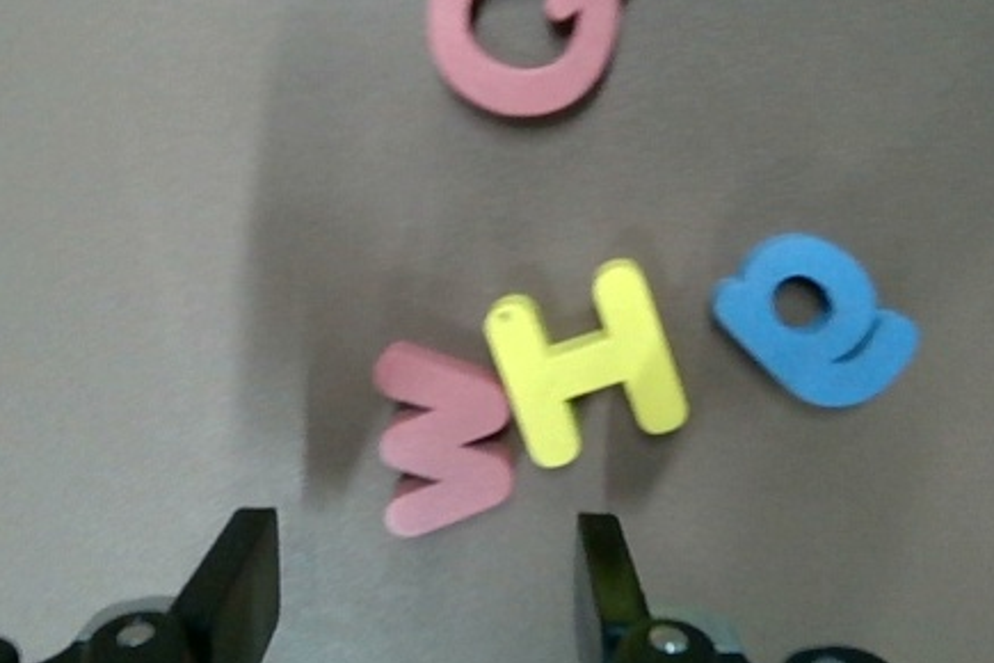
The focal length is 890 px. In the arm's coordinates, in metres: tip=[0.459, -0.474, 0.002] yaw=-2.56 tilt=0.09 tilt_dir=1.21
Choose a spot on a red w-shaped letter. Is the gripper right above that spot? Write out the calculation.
Red w-shaped letter: at (460, 478)
Going straight down, the gripper lands at: (432, 553)
Offset right in the picture ≈ 0.006 m
Offset up in the picture ≈ 0.019 m
Picture right, in the arm's axes = (cos(yaw), sin(yaw)) = (cos(-2.56), sin(-2.56)) = (-0.836, -0.549)
Picture up, in the arm's axes = (-sin(yaw), cos(yaw)) = (0.549, -0.836)
Move = offset right × picture right + offset up × picture up = 0.006 × (-0.836, -0.549) + 0.019 × (0.549, -0.836) = (0.005, -0.019) m
New position = tip + move = (0.459, -0.474) + (0.005, -0.019) = (0.464, -0.493) m
Distance to move = √(0.005² + (-0.019)²) = 0.01965 m
Lined up (within 0.02 m)? 0.01965 < 0.02, so yes
